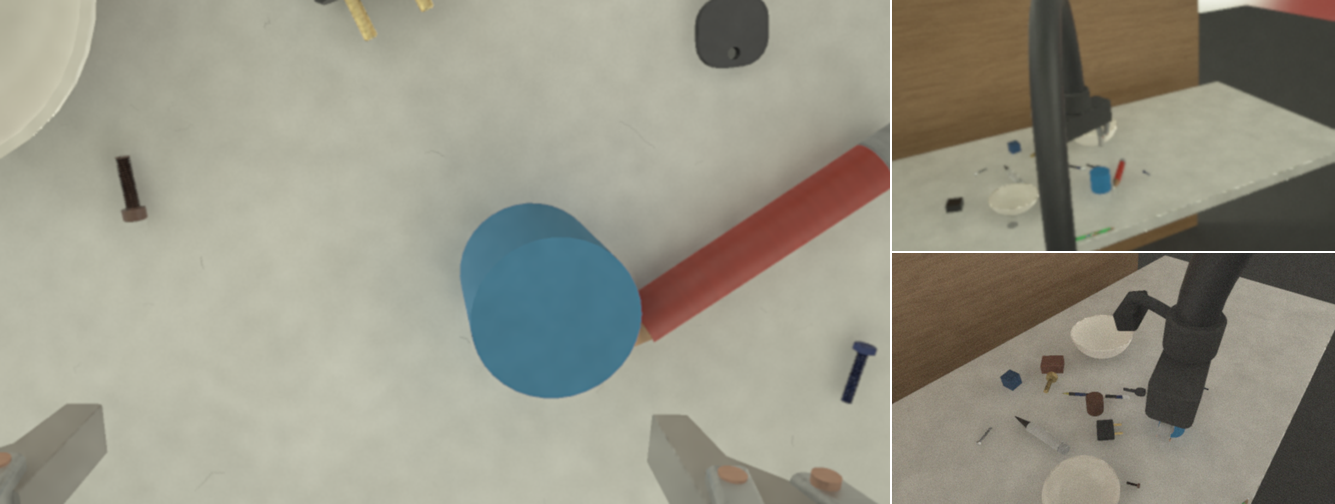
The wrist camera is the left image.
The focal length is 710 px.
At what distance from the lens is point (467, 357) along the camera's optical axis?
25.4 cm

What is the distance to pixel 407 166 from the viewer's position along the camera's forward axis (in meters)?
0.235

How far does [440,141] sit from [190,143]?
81 mm

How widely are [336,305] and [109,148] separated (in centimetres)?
9.0

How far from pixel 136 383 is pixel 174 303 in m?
0.034

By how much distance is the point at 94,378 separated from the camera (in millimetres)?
250

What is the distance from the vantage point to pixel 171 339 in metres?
0.247

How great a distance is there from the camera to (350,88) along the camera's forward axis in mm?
228

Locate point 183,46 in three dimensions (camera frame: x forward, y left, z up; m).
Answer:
(0.222, 0.082, 0.065)

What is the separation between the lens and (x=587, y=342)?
0.665ft

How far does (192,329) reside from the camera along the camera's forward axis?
0.247 m

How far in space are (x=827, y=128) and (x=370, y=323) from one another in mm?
167

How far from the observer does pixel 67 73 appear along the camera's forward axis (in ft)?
0.631

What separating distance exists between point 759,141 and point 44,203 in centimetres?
23.8

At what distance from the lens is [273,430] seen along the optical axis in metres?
0.258

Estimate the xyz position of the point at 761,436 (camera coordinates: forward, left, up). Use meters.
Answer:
(0.267, -0.118, -0.069)

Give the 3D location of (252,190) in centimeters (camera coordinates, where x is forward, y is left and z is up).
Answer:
(23.5, 6.4, 2.0)
